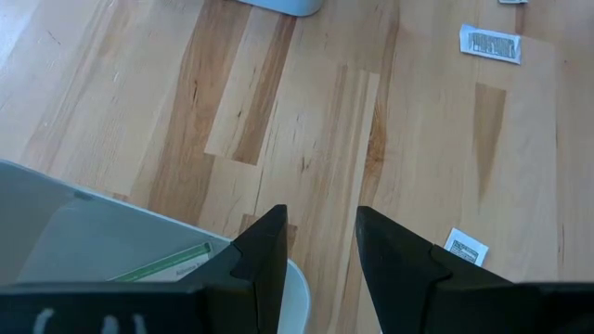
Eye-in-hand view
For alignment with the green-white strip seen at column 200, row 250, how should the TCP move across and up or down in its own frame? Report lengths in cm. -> The offset is 8 cm to the left and 8 cm down.
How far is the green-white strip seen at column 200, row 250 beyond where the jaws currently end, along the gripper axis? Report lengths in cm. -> Close to 9 cm.
